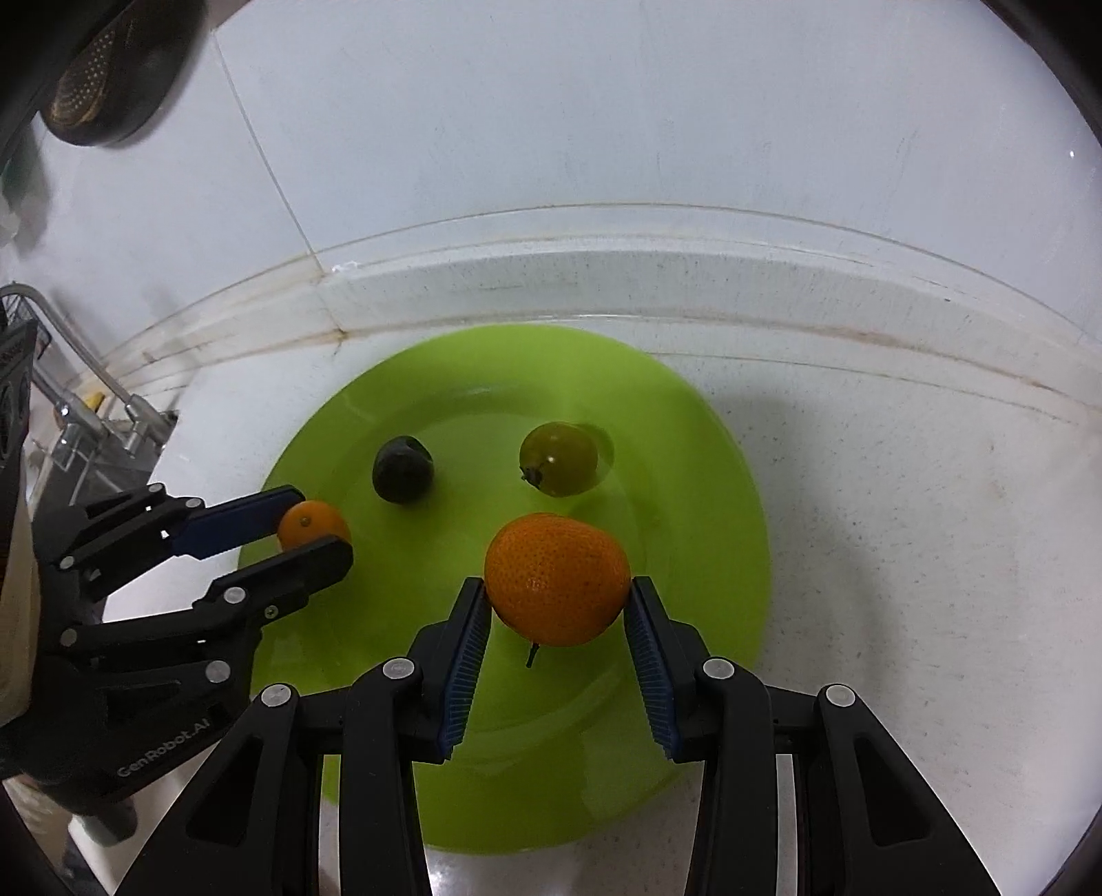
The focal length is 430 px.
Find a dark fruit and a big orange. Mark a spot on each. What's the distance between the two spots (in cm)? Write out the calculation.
Dark fruit: at (403, 462), depth ~ 15.7 cm
Big orange: at (556, 577), depth ~ 9.9 cm
Difference across the image ~ 6.6 cm
Depth difference = 15.7 - 9.9 = 5.8 cm
Distance = sqrt(difference across the image**2 + depth difference**2) = sqrt(6.6**2 + 5.8**2) = 8.8 cm
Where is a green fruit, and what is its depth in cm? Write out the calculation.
Position in the image: (560, 455)
Opposite edges: (519, 459), (599, 459)
Apparent size = 599 - 519 = 80 px
Real size ~ 2.8 cm
Depth = focal length * real size / apparent size = 430 * 2.8 / 80 = 15.1 cm
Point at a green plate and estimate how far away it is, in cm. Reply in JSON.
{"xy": [556, 754], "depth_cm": 11.1}
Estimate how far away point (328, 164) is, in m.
0.16
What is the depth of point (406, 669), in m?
0.08
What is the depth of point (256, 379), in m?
0.26
